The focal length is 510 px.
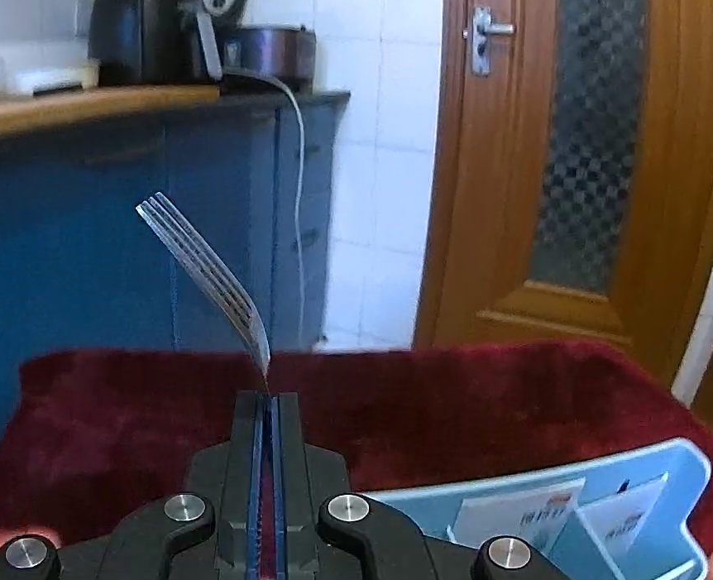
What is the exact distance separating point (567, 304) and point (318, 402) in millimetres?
1175

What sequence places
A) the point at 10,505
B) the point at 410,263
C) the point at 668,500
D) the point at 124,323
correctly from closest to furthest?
the point at 668,500
the point at 10,505
the point at 124,323
the point at 410,263

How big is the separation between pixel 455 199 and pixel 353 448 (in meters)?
1.108

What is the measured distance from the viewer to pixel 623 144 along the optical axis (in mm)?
1189

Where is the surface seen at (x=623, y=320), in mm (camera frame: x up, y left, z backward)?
(-93, -788, -1351)

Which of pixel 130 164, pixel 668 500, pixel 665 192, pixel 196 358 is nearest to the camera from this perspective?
pixel 668 500

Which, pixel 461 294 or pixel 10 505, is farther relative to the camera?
pixel 461 294

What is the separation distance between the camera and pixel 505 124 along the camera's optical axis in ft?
4.100

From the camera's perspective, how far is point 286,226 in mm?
1190

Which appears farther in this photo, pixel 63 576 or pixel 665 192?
pixel 665 192

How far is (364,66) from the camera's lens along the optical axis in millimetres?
1320

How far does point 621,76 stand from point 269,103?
2.993 feet

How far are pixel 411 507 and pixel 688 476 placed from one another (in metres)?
0.144

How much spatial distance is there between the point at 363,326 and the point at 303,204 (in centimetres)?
50.5

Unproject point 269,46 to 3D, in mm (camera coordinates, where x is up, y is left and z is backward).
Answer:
(589, 196, -1125)

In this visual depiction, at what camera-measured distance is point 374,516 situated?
0.074 metres

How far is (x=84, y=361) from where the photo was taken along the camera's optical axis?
15.39 inches

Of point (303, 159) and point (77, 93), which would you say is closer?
point (77, 93)

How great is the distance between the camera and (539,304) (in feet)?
4.590

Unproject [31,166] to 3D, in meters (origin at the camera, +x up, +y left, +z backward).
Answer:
(0.135, 0.348, -0.461)

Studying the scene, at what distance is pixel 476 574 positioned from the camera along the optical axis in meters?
0.067

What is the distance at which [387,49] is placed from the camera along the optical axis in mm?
1283
